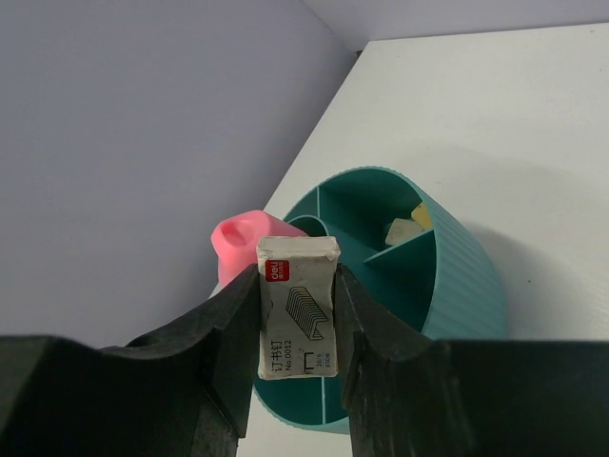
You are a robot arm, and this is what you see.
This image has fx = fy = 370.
Query: What depth does the camera see the organiser at (466, 276) at, in inches?
Result: Roughly 6.9 inches
Query: From the camera's viewpoint, is the pink stick at (238, 246) closer in than the small white staple box at (297, 307)?
Result: No
Query: How far off is the spot at pixel (354, 75) from whoever took this picture, in inches?
Result: Roughly 18.9 inches
Query: Of the two, the spot at pixel (230, 129) and the spot at pixel (294, 360), which one is farther back?
Result: The spot at pixel (230, 129)
Query: The spot at pixel (555, 165) and the spot at pixel (76, 144): which of them is farther from the lens?
Result: The spot at pixel (76, 144)
